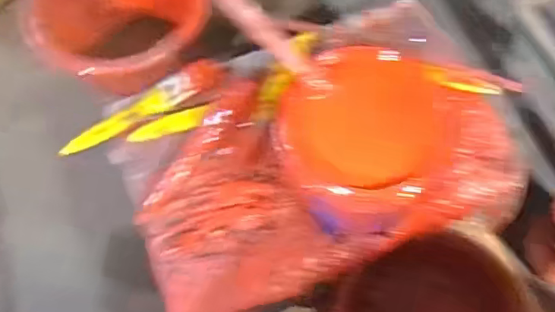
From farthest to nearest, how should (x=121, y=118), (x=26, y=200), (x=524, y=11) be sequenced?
1. (x=26, y=200)
2. (x=524, y=11)
3. (x=121, y=118)

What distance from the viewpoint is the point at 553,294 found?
657 millimetres

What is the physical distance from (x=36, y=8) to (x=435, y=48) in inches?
18.64

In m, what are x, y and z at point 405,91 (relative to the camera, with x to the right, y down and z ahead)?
(0.122, -0.062, 0.515)

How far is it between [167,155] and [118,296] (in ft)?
0.642

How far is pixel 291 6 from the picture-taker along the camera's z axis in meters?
0.795

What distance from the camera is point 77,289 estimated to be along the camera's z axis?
39.67 inches

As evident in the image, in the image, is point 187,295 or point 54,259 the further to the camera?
point 54,259

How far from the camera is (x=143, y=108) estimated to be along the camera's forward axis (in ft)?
2.026

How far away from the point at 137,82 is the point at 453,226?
0.395 m

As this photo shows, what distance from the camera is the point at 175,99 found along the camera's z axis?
0.598 metres

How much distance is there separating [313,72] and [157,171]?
212mm

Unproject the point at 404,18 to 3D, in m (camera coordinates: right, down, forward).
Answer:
(0.151, -0.163, 0.643)

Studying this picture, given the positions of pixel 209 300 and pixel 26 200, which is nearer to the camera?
pixel 209 300

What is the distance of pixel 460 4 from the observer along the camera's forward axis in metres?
0.841

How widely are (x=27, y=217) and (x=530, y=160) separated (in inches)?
29.48

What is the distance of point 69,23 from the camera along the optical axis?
2.396 ft

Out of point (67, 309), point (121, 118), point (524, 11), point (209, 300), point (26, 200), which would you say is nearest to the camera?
point (209, 300)

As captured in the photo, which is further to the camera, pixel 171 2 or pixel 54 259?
pixel 54 259

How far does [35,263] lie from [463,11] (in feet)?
2.548

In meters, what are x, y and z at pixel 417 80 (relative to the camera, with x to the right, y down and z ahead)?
(0.137, -0.073, 0.525)

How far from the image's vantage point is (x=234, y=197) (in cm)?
55.0

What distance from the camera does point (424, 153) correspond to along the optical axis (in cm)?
53.6
